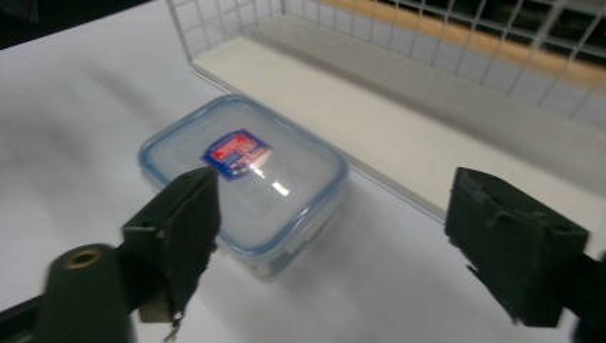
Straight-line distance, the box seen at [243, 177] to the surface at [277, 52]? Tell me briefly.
21.6cm or so.
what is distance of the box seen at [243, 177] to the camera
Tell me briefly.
Estimated at 18.5cm.
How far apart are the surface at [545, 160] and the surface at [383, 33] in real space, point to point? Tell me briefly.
It comes to 23.1cm.
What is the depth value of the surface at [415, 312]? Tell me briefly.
Close to 18.0cm.
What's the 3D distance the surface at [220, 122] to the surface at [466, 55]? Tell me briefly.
Somewhere around 29.2cm.
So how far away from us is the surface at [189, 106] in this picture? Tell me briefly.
Around 31.4cm.
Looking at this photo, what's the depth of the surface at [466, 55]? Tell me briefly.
I'd say 35.0cm.
